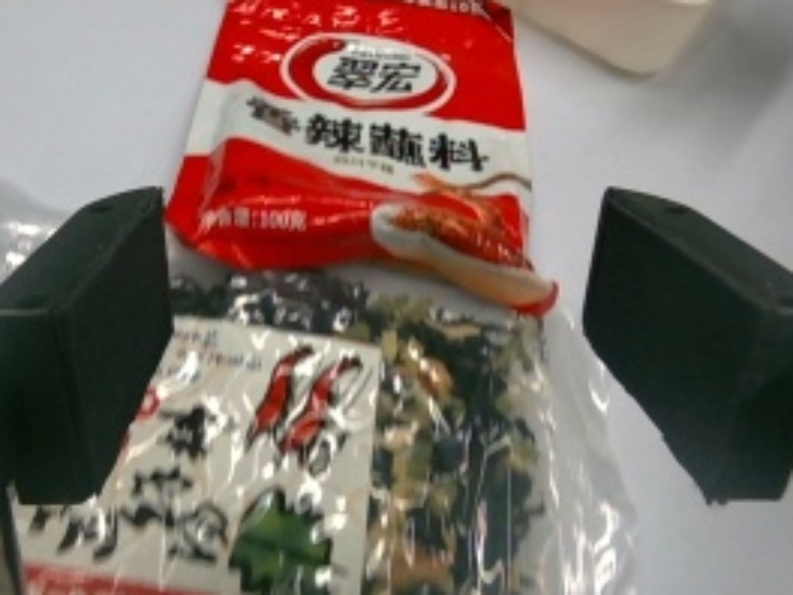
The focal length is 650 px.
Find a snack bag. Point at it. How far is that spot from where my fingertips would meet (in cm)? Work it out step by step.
Where the fingertips would meet: at (368, 233), depth ≈ 10.8 cm
Snack bag: at (358, 154), depth ≈ 28.3 cm
Ahead = object depth - fingertip depth = 28.3 - 10.8 = 17.5 cm
Right of the fingertips ≈ 0.4 cm
Down from the fingertips ≈ -4.2 cm
Distance = √(ahead² + right² + down²) = √(17.5² + 0.4² + (-4.2)²) = 18.0 cm
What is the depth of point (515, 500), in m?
0.195
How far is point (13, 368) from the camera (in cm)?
7.4
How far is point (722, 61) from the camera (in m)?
0.383
